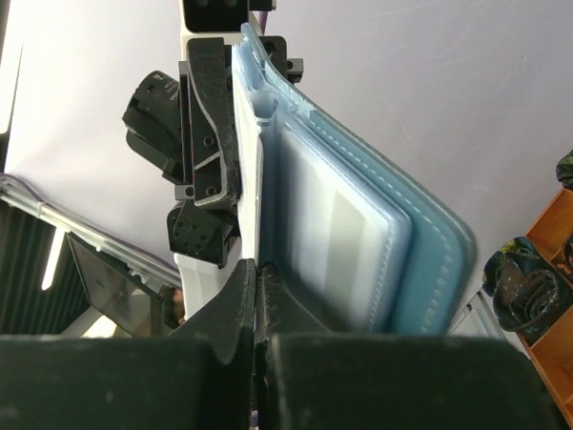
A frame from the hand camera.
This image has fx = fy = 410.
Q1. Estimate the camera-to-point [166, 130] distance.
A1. About 32.0 centimetres.

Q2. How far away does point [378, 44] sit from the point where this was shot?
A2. About 62.7 centimetres.

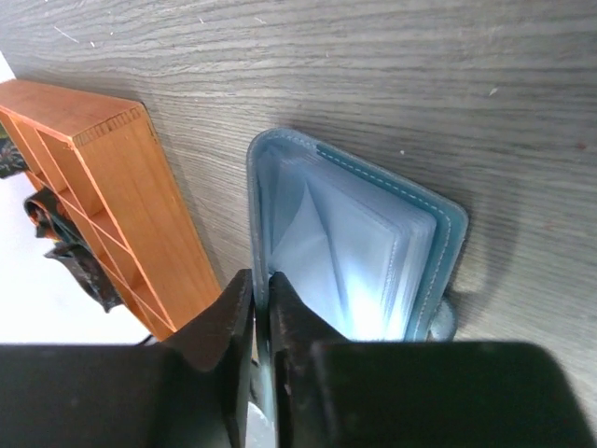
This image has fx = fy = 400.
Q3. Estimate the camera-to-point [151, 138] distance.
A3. About 24.7 centimetres.

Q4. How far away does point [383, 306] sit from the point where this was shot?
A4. About 14.2 centimetres.

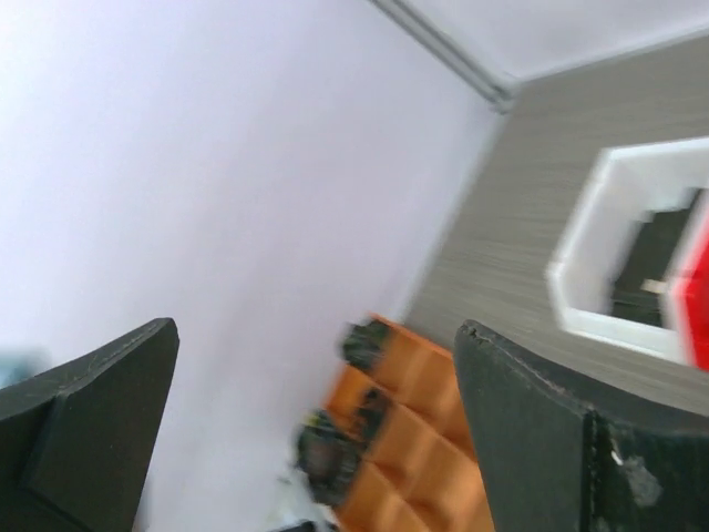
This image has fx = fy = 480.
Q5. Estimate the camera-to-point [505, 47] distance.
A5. About 77.3 centimetres.

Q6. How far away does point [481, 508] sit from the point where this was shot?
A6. About 48.1 centimetres.

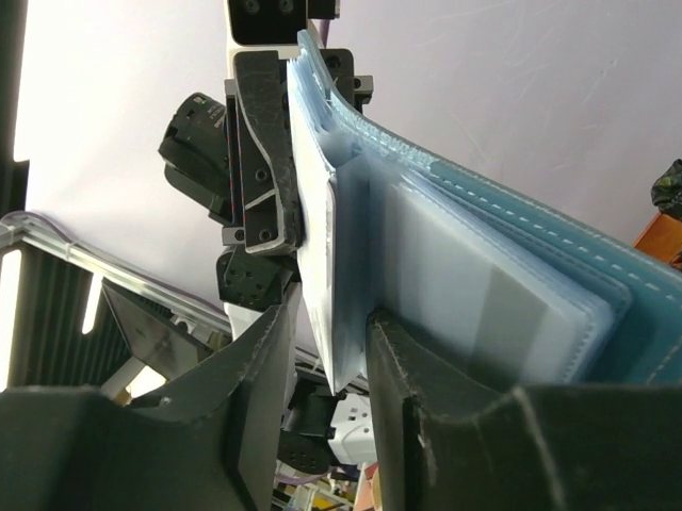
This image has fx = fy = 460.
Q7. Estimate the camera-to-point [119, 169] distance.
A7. About 73.9 centimetres.

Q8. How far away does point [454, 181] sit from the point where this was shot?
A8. About 10.2 centimetres.

